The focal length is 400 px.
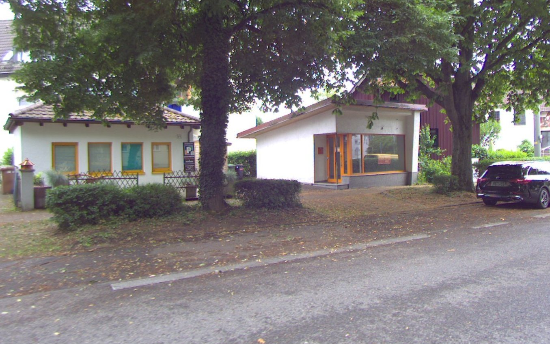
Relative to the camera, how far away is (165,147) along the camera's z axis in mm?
16369

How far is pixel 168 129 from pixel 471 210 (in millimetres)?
11407

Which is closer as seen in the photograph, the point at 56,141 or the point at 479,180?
the point at 479,180

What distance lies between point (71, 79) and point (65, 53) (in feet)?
2.45

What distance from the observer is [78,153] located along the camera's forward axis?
14397 mm

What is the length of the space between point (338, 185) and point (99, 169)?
9.93 metres

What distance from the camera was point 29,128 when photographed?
13487 millimetres

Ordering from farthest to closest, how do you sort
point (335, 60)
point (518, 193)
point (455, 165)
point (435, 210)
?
point (455, 165)
point (518, 193)
point (435, 210)
point (335, 60)

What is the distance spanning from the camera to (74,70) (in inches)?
335

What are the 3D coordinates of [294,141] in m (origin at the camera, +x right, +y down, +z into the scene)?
(1.03, -1.53, 20.64)

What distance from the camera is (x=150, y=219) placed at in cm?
821

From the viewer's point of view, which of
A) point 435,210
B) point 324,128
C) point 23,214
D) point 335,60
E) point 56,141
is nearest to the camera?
point 335,60

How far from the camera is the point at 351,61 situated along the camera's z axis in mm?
8161

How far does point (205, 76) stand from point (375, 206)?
6.12m

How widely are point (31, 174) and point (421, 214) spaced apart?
11.1m

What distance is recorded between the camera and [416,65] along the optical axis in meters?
8.38

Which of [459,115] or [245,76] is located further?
[459,115]

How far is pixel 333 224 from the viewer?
883 centimetres

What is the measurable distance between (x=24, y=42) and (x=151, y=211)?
4284 mm

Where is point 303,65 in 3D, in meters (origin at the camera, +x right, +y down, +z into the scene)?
(0.59, -2.15, 8.32)

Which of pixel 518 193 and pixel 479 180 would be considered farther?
pixel 479 180

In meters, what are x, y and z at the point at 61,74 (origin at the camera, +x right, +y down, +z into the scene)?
(-4.39, -1.93, 8.21)

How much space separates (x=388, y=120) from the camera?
2056 cm
